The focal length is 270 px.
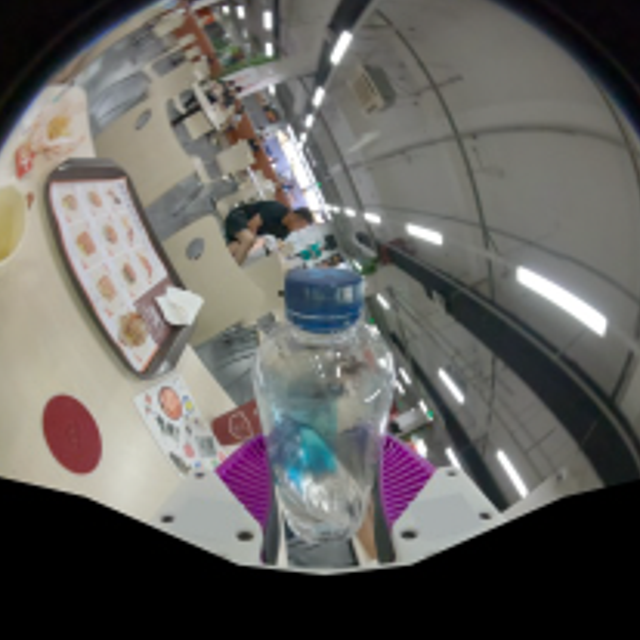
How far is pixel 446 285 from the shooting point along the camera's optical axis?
14.090ft

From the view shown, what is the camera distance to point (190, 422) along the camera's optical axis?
412 millimetres

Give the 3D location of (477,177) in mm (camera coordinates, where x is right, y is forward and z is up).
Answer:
(1997, 2651, 1849)

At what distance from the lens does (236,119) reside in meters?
4.199

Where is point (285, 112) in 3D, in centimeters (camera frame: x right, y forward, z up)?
(-101.0, 595.6, 595.0)

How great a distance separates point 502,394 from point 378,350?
5288 millimetres

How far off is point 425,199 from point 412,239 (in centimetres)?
167.1

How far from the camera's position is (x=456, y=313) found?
4126 mm

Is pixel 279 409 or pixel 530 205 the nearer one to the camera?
pixel 279 409

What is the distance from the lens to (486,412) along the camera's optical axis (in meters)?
4.689

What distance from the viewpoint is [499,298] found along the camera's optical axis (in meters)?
3.411

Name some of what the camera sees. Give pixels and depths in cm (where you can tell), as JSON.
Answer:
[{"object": "red round disc", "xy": [75, 434]}, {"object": "dark-rimmed tray", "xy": [115, 255], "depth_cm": 35.6}, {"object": "blue cap", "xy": [323, 295], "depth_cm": 8.3}]

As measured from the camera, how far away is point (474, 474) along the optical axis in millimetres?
4967

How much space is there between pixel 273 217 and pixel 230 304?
5.975 ft

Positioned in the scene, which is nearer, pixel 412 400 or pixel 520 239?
pixel 520 239

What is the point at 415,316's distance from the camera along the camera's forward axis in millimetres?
7089

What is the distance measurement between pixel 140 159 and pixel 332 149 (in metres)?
7.469

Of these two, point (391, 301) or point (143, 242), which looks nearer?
point (143, 242)
